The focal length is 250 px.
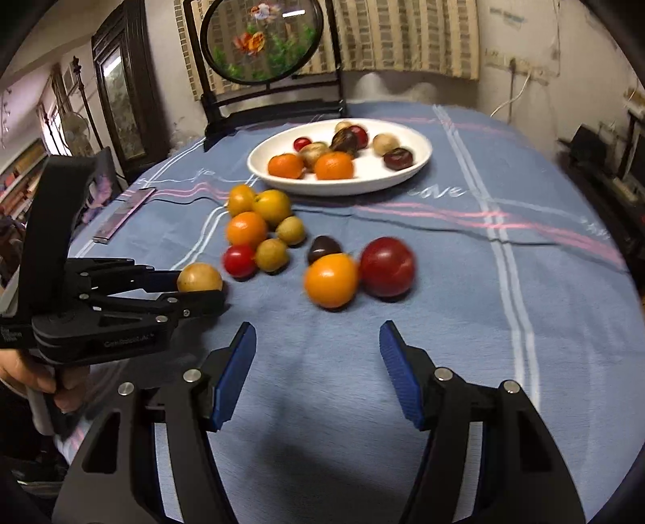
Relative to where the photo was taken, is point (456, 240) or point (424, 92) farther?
point (424, 92)

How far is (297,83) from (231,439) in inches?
48.30

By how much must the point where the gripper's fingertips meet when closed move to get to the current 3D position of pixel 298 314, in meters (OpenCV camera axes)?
(-0.016, 0.000, 0.045)

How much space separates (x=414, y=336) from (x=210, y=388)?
0.415ft

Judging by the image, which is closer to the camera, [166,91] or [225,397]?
[225,397]

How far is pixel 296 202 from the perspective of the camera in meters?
0.275

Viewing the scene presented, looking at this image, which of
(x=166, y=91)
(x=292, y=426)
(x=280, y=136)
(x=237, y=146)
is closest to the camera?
(x=292, y=426)

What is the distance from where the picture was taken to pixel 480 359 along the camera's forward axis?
12.5 centimetres

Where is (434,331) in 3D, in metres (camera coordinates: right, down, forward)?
(0.077, 0.045, 0.148)

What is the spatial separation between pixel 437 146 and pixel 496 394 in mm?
376

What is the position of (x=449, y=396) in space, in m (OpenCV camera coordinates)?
(0.040, 0.041, 0.061)

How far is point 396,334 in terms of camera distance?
10.4 cm

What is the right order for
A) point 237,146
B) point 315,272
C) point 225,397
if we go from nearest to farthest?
1. point 225,397
2. point 315,272
3. point 237,146

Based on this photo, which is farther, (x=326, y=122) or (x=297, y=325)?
(x=326, y=122)

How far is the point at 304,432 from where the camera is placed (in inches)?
4.58

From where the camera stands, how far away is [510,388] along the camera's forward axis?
57 millimetres

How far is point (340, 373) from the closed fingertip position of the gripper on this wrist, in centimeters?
3.4

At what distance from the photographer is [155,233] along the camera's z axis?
290mm

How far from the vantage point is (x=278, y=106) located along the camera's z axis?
1.633 ft

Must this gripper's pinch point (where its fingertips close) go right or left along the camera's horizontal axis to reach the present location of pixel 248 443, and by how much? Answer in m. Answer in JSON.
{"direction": "left", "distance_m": 0.042}

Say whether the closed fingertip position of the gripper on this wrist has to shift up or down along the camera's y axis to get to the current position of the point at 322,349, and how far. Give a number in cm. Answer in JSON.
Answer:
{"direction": "down", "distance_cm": 1.9}

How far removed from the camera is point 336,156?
25.4cm

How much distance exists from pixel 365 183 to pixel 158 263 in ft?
0.800

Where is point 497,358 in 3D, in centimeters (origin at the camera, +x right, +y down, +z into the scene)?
(11.6, 6.2, 12.2)

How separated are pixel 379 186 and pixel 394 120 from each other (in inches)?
11.89

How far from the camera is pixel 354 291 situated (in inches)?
6.48

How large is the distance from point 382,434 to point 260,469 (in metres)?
0.072
